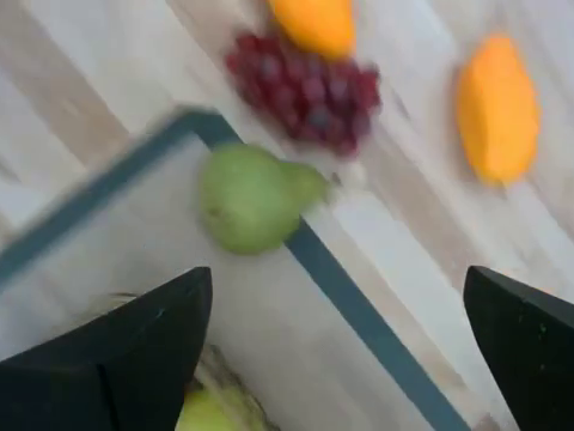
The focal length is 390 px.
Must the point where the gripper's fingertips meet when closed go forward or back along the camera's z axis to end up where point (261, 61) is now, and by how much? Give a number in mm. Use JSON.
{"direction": "forward", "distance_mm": 166}

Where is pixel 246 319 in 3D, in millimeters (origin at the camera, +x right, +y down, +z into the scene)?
(-33, 86, 324)

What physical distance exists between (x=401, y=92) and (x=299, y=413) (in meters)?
0.286

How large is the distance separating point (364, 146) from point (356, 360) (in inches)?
7.21

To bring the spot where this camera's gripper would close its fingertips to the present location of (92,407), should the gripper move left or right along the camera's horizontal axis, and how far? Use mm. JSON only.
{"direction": "left", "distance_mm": 43}

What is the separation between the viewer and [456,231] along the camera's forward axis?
0.331 metres

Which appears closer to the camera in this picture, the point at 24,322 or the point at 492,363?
the point at 492,363

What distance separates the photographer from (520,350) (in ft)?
0.263

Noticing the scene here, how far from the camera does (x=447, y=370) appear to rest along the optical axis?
334 millimetres

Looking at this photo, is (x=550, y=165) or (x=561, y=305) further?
(x=550, y=165)

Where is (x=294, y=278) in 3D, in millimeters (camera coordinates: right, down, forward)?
(7, 53, 325)

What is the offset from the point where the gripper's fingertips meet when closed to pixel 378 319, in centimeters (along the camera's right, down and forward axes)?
(6.5, 7.0, 22.1)

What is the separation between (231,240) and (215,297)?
7.0 centimetres

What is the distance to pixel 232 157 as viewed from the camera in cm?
27.7

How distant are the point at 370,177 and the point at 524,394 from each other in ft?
0.844

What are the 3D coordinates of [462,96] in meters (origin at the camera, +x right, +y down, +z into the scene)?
(0.139, -0.094, 0.301)

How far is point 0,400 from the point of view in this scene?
0.139ft

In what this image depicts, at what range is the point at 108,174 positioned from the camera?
315 mm

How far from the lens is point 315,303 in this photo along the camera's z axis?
32.7cm

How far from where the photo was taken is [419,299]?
1.087 feet

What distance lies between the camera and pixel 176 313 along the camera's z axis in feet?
0.273

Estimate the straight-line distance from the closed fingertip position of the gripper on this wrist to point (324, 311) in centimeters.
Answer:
22.8

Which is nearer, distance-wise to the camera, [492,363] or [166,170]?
[492,363]

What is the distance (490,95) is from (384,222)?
12.7 centimetres

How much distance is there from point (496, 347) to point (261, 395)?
0.276m
